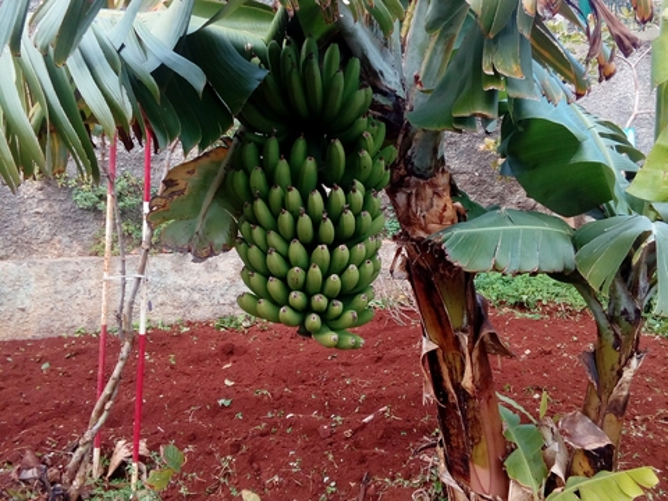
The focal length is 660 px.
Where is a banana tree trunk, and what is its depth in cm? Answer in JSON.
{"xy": [610, 369], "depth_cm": 222.3}
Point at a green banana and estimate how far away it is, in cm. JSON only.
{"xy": [313, 82], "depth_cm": 179.7}
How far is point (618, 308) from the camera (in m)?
2.19
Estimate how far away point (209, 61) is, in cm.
190.3
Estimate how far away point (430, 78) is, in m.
2.08
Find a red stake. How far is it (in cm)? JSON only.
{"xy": [141, 313], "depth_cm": 272.0}
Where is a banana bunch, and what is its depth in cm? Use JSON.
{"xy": [308, 242], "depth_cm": 181.3}
